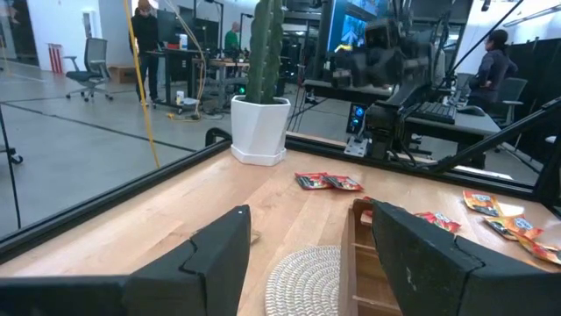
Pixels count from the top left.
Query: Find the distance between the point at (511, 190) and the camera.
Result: about 0.63 m
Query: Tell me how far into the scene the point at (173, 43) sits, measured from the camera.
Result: about 3.95 m
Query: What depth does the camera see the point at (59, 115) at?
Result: about 3.60 m
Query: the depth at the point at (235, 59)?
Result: about 4.42 m
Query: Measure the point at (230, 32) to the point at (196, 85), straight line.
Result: about 1.01 m
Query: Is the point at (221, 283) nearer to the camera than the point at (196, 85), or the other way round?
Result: the point at (221, 283)
